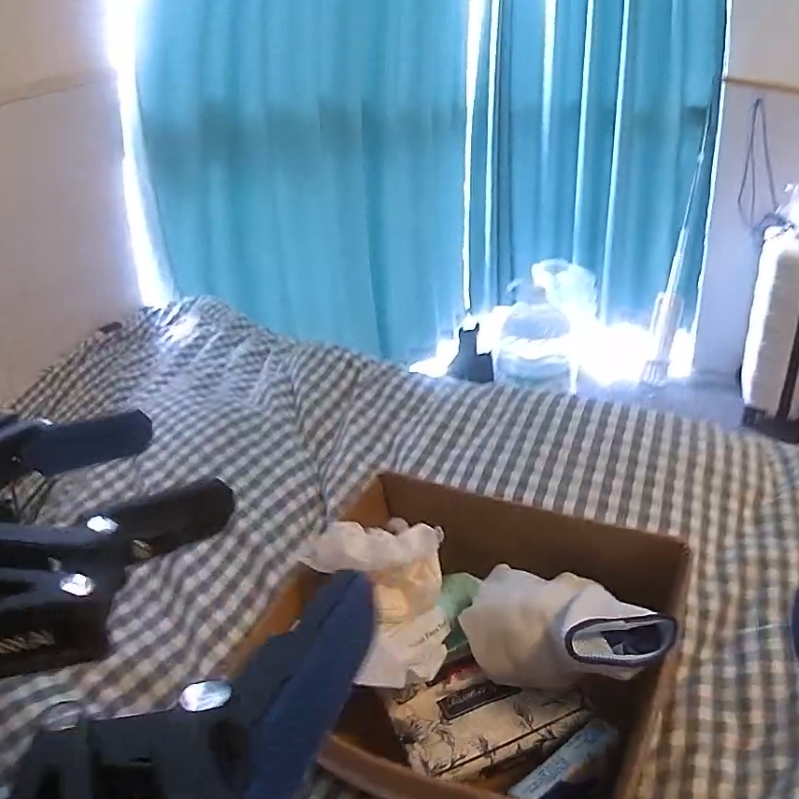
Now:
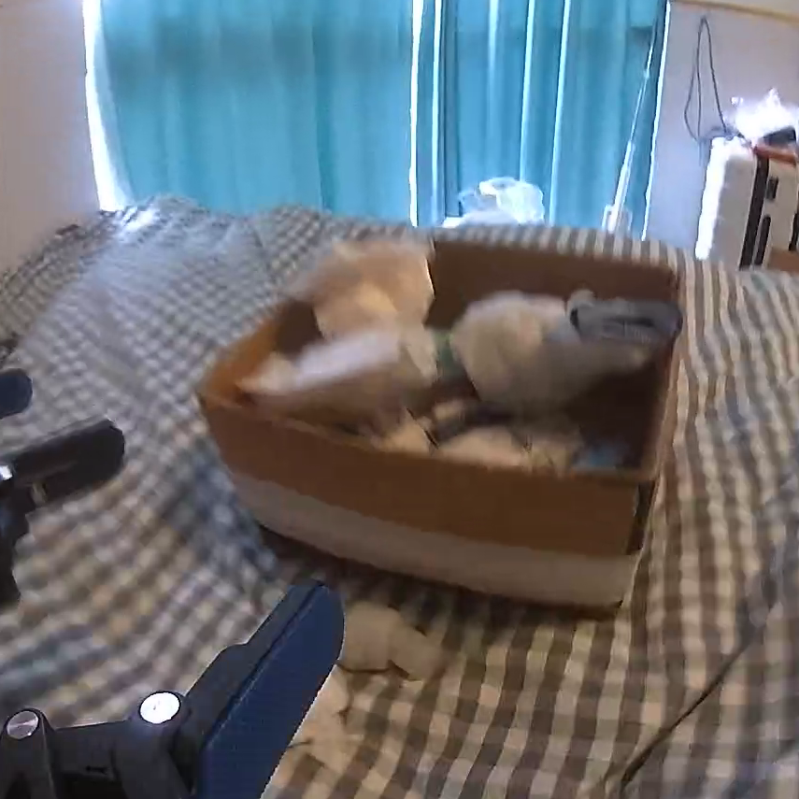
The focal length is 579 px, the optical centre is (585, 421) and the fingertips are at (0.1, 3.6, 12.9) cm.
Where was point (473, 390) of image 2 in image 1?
[480, 669]
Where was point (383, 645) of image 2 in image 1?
out of view
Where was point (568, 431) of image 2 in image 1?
[571, 699]
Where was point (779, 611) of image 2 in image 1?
out of view
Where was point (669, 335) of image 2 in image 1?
[662, 656]
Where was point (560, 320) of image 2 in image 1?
[560, 621]
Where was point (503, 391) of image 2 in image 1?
[507, 676]
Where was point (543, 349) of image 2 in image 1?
[544, 646]
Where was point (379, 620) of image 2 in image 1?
out of view
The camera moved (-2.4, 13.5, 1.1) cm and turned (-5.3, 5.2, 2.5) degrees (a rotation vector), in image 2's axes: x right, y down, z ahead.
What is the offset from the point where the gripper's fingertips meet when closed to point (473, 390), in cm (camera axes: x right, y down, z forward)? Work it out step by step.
Match in image 1: (480, 669)
Lens distortion: too large to triangulate
Depth by eye ≈ 31.1 cm
Right of the camera = (x - centre x) * depth / focal length = (473 - 585) * 31.1 / 579 = -6.0 cm
Down from the camera = (y - centre y) * depth / focal length = (390 - 421) * 31.1 / 579 = -1.7 cm
From the fingertips = (right, down, depth) - fingertips = (-6.0, -1.7, 31.1) - (0.1, 3.6, 12.9) = (-6.1, -5.3, 18.2) cm
Is that point where the fingertips would close? no
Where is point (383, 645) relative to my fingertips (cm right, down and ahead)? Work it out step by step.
Match in image 1: out of view, so can't triangulate
Depth by eye ≈ 23.7 cm
Right of the camera ≈ -9.2 cm
Down from the camera ≈ 10.2 cm
From the fingertips = (right, down, depth) - fingertips = (-9.2, 10.2, 23.7) - (0.1, 3.6, 12.9) = (-9.3, 6.6, 10.8) cm
Is that point where the fingertips would close? no
